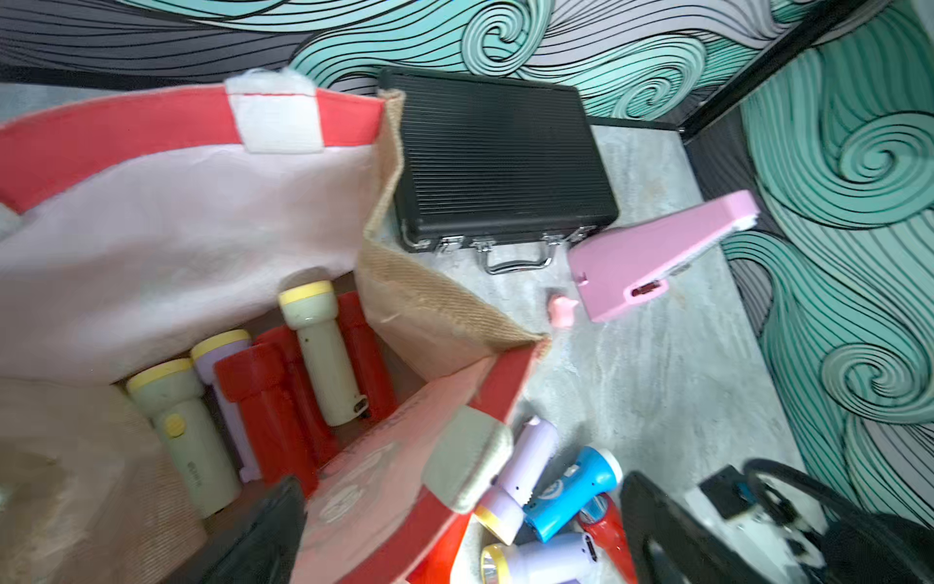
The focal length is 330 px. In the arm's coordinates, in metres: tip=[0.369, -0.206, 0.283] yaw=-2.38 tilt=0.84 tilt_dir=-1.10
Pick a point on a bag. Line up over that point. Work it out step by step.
Bag: at (151, 126)
Going straight down, the gripper lands at: (392, 440)
Offset right in the image ≈ -0.127 m
Offset up in the image ≈ 0.131 m
Image right, in the arm's axes = (cos(yaw), sin(yaw)) = (cos(-2.38), sin(-2.38)) = (-0.724, -0.690)
Image up, in the arm's axes = (-sin(yaw), cos(yaw)) = (0.690, -0.724)
Move = offset right × image right + offset up × image up = -0.127 × (-0.724, -0.690) + 0.131 × (0.690, -0.724) = (0.182, -0.007) m
Goal = tip + move = (0.369, -0.206) + (0.182, -0.007) = (0.551, -0.213) m
Distance to move = √(0.182² + (-0.007)²) = 0.182 m
Lined up already (within 0.02 m)? 0.182 ≥ 0.02, so no
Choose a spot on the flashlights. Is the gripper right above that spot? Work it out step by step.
Flashlights: at (323, 353)
Going straight down, the gripper lands at: (392, 440)
Offset right in the image ≈ -0.060 m
Offset up in the image ≈ 0.066 m
Image right, in the arm's axes = (cos(yaw), sin(yaw)) = (cos(-2.38), sin(-2.38)) = (-0.724, -0.690)
Image up, in the arm's axes = (-sin(yaw), cos(yaw)) = (0.690, -0.724)
Move = offset right × image right + offset up × image up = -0.060 × (-0.724, -0.690) + 0.066 × (0.690, -0.724) = (0.089, -0.006) m
Goal = tip + move = (0.369, -0.206) + (0.089, -0.006) = (0.458, -0.212) m
Distance to move = √(0.089² + (-0.006)²) = 0.089 m
Lined up (within 0.02 m)? 0.089 ≥ 0.02, so no
